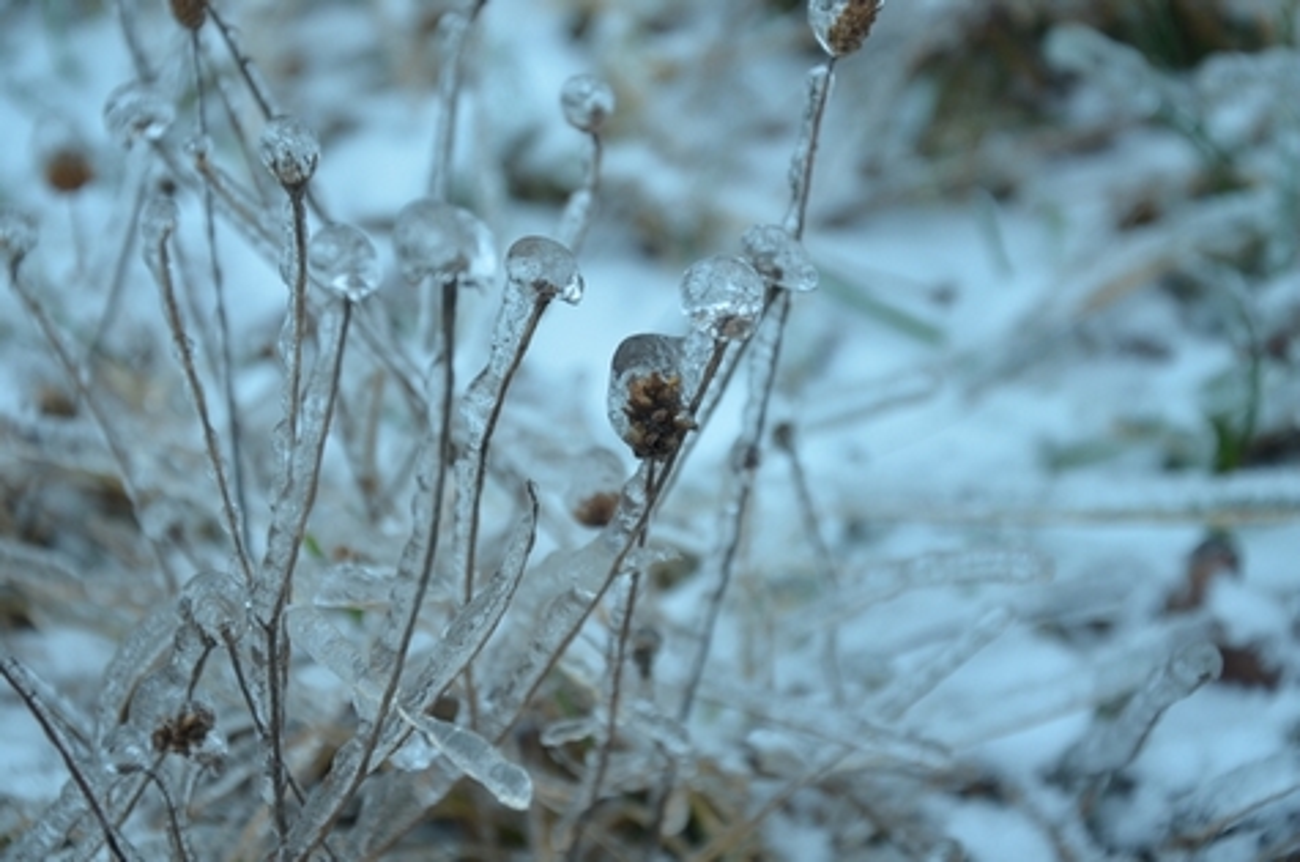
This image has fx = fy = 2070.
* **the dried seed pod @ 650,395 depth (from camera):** 0.27 metres
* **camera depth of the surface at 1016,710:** 0.38 metres
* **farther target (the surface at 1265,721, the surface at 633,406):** the surface at 1265,721
